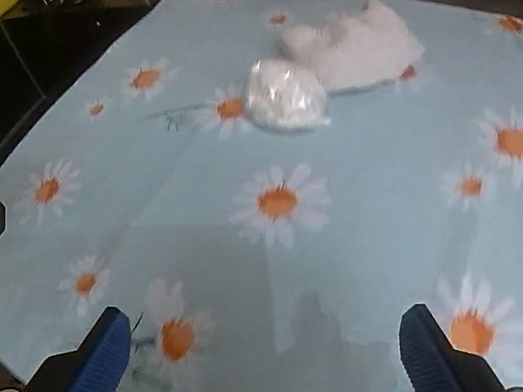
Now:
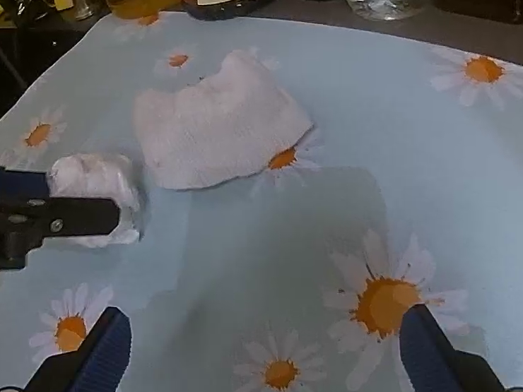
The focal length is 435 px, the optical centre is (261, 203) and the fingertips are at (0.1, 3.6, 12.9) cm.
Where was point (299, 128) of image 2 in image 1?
[418, 51]
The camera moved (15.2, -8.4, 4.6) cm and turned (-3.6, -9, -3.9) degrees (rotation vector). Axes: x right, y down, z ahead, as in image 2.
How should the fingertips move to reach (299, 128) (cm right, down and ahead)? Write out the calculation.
In image 1: (418, 51)
Lens distortion: too large to triangulate
Depth by eye: about 22.7 cm
Right of the camera = (x - centre x) * depth / focal length = (299 - 261) * 22.7 / 435 = 2.0 cm
Down from the camera = (y - centre y) * depth / focal length = (128 - 203) * 22.7 / 435 = -3.9 cm
From the fingertips = (right, down, depth) - fingertips = (2.0, -3.9, 22.7) - (0.1, 3.6, 12.9) = (1.9, -7.5, 9.8) cm
Between the fingers? no
